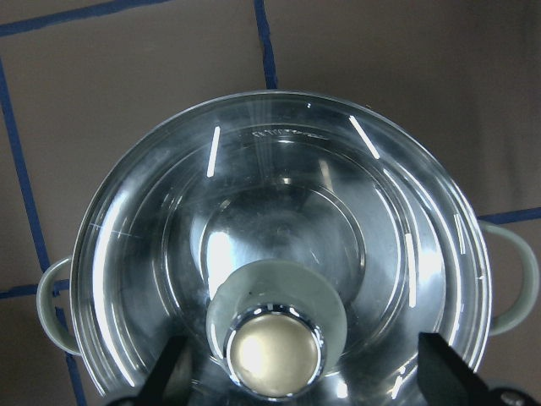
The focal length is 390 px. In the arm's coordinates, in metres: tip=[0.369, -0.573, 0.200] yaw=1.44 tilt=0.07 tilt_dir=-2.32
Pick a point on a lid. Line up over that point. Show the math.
Lid: pixel (308, 181)
Where the gripper would land: (301, 340)
Error right in the picture: about 0.010 m
Error up in the picture: about 0.064 m
Picture right, in the arm's axes = (cos(yaw), sin(yaw)) = (cos(1.44), sin(1.44)) = (0.130, 0.991)
Picture up, in the arm's axes = (-sin(yaw), cos(yaw)) = (-0.991, 0.130)
Move = error right * picture right + error up * picture up = 0.010 * (0.130, 0.991) + 0.064 * (-0.991, 0.130) = (-0.062, 0.018) m
New position = tip + move = (0.369, -0.573) + (-0.062, 0.018) = (0.307, -0.555) m
Distance to move = sqrt((-0.062)^2 + 0.018^2) = 0.065 m
Lined up to begin with (within 0.02 m)? 0.065 >= 0.02, so no
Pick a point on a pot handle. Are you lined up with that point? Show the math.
Pot handle: pixel (55, 330)
Where the gripper would land: (301, 340)
Error right in the picture: about -0.159 m
Error up in the picture: about -0.029 m (measured parallel to the ground, though from here the point appears above the landing spot)
Picture right, in the arm's axes = (cos(yaw), sin(yaw)) = (cos(1.44), sin(1.44)) = (0.130, 0.991)
Picture up, in the arm's axes = (-sin(yaw), cos(yaw)) = (-0.991, 0.130)
Move = error right * picture right + error up * picture up = -0.159 * (0.130, 0.991) + (-0.029) * (-0.991, 0.130) = (0.008, -0.161) m
New position = tip + move = (0.369, -0.573) + (0.008, -0.161) = (0.377, -0.734) m
Distance to move = sqrt(0.008^2 + (-0.161)^2) = 0.161 m
Lined up (within 0.02 m)? 0.161 >= 0.02, so no
